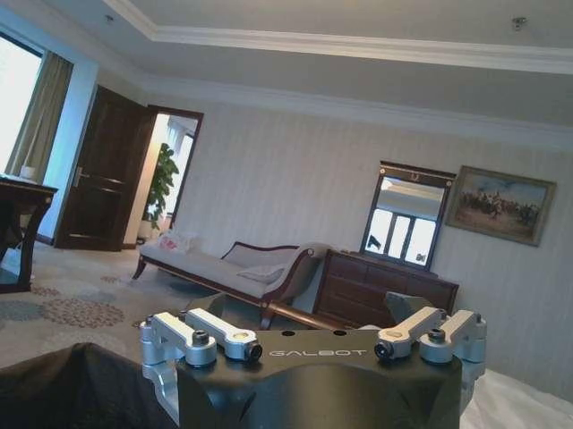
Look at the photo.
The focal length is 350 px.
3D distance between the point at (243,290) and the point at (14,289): 6 ft
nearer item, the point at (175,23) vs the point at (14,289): the point at (14,289)
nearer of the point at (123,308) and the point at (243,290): the point at (123,308)
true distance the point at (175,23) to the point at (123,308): 9 ft
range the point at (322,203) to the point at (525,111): 7 ft
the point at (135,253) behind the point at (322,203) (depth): 3 ft
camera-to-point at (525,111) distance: 10 ft
